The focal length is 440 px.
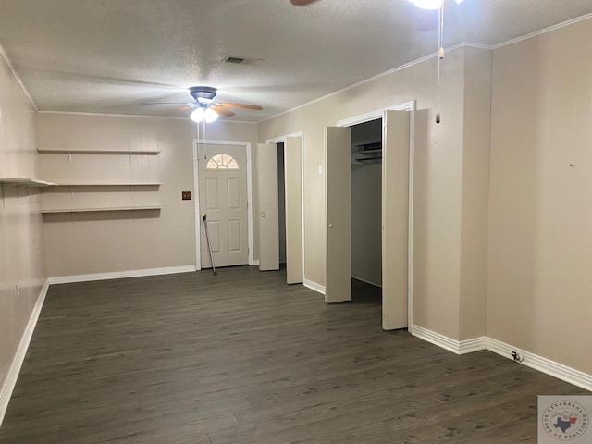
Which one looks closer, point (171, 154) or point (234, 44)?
point (234, 44)

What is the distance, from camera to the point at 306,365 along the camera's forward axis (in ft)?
11.0

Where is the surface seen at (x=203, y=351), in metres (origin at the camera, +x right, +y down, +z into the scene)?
(-0.78, 1.10, 3.71)

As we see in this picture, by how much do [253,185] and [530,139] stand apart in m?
4.98

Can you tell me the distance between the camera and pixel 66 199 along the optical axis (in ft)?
20.6

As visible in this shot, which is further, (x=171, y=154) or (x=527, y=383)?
(x=171, y=154)

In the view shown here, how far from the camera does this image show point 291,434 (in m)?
2.45

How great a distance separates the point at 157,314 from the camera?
4.74m

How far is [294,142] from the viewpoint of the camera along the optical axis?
5.94 meters

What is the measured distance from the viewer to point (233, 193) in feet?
24.3

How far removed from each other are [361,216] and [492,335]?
296 centimetres

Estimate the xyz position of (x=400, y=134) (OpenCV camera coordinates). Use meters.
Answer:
(0.94, -0.79, 3.93)

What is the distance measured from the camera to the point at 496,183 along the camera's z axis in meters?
3.50

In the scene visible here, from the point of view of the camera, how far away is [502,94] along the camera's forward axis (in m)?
3.41

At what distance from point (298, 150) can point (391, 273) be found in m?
2.54

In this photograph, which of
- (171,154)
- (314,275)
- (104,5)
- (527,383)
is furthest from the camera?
(171,154)

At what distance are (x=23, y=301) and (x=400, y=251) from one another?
3417 millimetres

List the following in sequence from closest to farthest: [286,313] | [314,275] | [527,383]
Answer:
[527,383] → [286,313] → [314,275]

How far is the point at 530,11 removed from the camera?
2.71 m

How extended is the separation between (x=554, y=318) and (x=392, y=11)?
239cm

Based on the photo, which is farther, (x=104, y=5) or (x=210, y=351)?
(x=210, y=351)

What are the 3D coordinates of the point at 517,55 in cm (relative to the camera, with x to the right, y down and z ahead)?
(167, -125, 328)

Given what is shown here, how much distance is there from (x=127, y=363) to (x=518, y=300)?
10.2 feet
